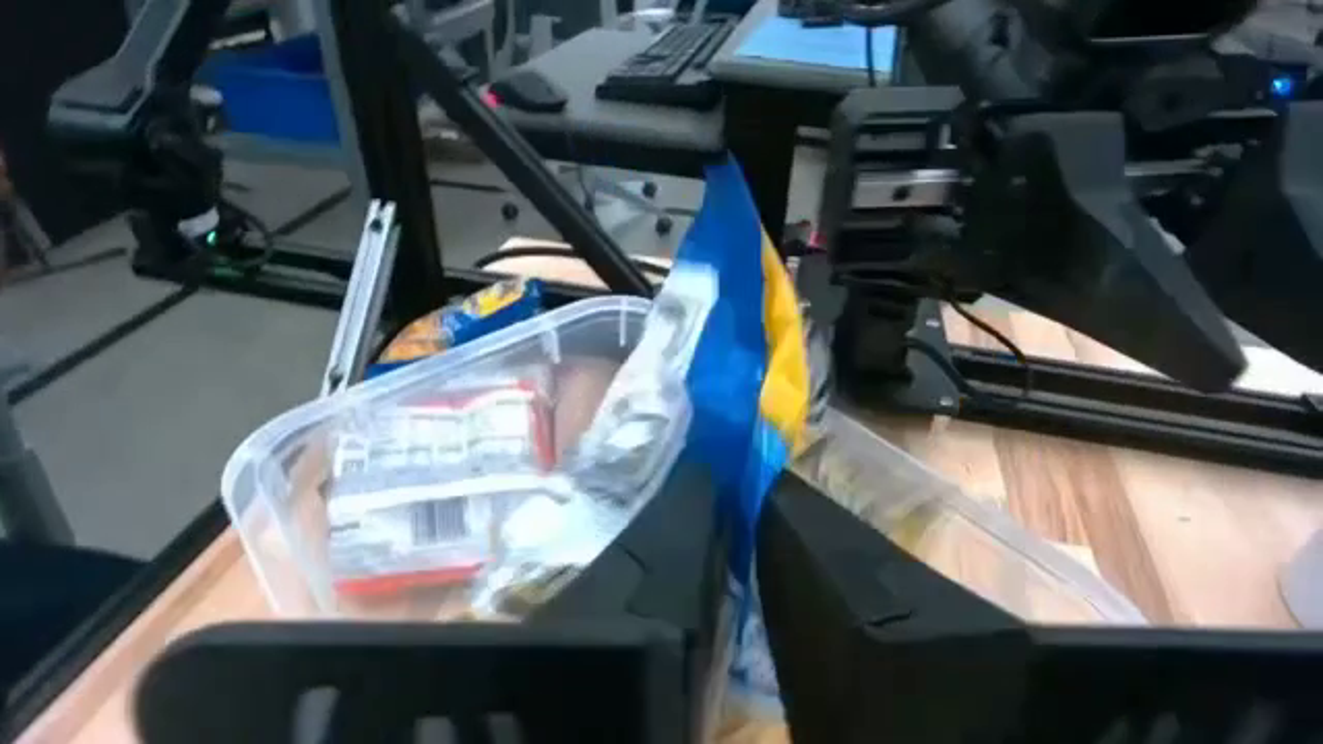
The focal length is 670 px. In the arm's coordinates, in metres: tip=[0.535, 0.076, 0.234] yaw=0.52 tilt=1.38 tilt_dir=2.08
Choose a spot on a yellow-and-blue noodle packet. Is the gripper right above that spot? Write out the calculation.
Yellow-and-blue noodle packet: at (728, 352)
Where the gripper would land: (731, 489)
Offset right in the picture: about -0.002 m
Offset up in the picture: about 0.006 m
Picture right, in the arm's axes = (cos(yaw), sin(yaw)) = (cos(0.52), sin(0.52)) = (0.868, 0.497)
Picture up, in the arm's axes = (-sin(yaw), cos(yaw)) = (-0.497, 0.868)
Move = offset right * picture right + offset up * picture up = -0.002 * (0.868, 0.497) + 0.006 * (-0.497, 0.868) = (-0.005, 0.004) m
Goal = tip + move = (0.535, 0.076) + (-0.005, 0.004) = (0.530, 0.080) m
Distance to move = sqrt((-0.005)^2 + 0.004^2) = 0.006 m
Lined up (within 0.02 m)? 0.006 < 0.02, so yes
